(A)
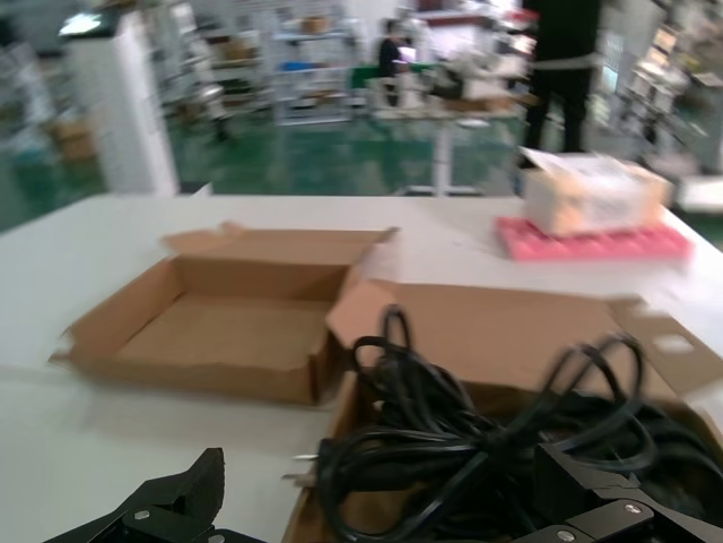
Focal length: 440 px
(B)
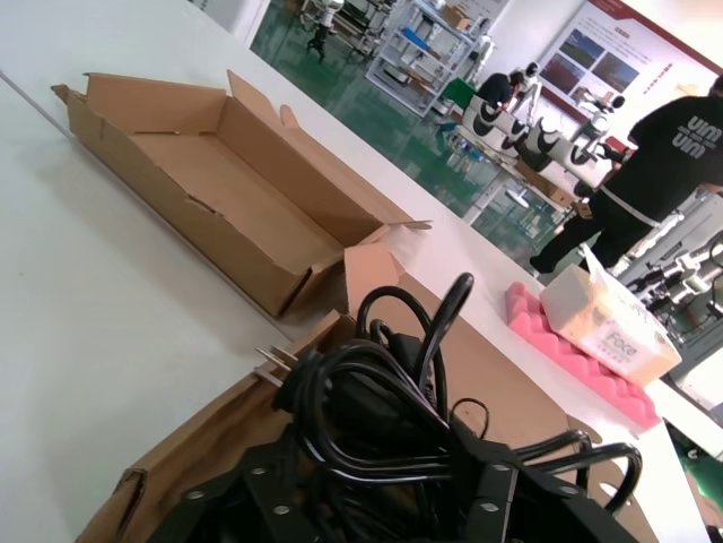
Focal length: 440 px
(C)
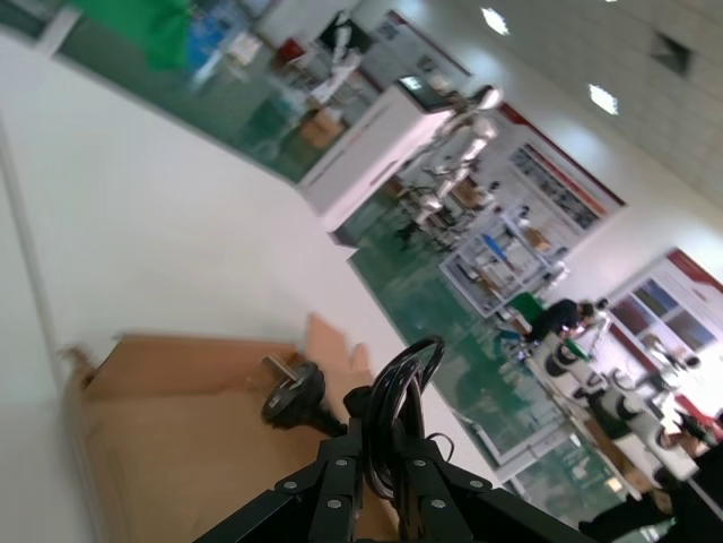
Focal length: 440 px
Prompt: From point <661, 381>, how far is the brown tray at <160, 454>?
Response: 6244 millimetres

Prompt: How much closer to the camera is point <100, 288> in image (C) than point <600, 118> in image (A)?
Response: 2516 millimetres

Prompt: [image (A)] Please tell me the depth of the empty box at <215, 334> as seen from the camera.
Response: 488 millimetres

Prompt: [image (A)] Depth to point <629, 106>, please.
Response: 2278 millimetres

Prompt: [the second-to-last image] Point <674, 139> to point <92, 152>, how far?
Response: 2658 millimetres

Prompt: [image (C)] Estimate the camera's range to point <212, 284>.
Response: 463 millimetres

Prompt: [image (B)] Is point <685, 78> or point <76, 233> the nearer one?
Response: Point <76, 233>

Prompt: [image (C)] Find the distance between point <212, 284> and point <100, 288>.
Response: 130 millimetres

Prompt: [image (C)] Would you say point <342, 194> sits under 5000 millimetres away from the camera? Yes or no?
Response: Yes

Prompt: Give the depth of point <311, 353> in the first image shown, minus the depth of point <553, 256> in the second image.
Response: -2272 millimetres

